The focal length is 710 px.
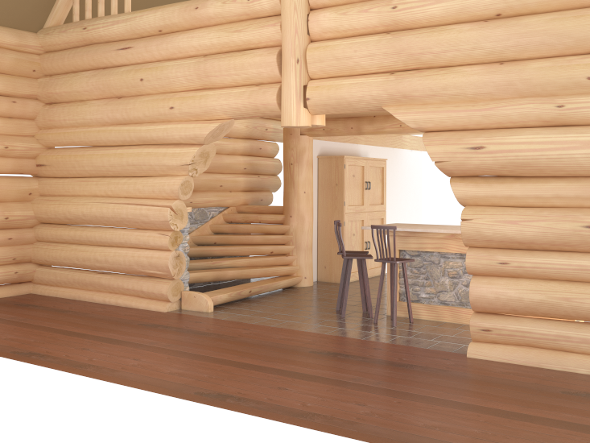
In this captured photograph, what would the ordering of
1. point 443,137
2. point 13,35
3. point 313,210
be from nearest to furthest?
point 443,137 < point 13,35 < point 313,210

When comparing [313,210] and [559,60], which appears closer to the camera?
[559,60]

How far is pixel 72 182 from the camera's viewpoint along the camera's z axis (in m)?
11.6

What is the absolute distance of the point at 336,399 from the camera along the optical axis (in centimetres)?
627

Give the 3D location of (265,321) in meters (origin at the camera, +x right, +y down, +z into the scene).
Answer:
(-0.40, 1.35, 9.71)

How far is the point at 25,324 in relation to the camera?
30.7 ft

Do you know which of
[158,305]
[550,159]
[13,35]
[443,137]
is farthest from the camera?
[13,35]

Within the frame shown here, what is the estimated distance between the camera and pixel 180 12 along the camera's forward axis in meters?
10.0

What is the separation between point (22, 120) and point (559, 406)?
30.5ft

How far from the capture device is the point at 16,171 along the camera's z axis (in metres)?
11.7

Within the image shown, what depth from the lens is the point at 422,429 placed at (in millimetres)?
5523

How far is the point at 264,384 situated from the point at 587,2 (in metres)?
4.99

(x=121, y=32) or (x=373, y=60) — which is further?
(x=121, y=32)

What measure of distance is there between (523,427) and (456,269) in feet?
14.2

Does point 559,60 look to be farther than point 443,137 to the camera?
No

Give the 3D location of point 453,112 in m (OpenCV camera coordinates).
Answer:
(1.76, -1.21, 7.93)

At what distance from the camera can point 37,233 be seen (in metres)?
11.9

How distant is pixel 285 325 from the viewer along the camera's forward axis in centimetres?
945

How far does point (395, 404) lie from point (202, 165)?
211 inches

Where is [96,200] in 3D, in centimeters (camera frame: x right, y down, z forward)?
(-312, -33, 1114)

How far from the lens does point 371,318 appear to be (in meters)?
10.0

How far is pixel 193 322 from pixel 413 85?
167 inches

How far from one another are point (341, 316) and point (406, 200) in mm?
7716
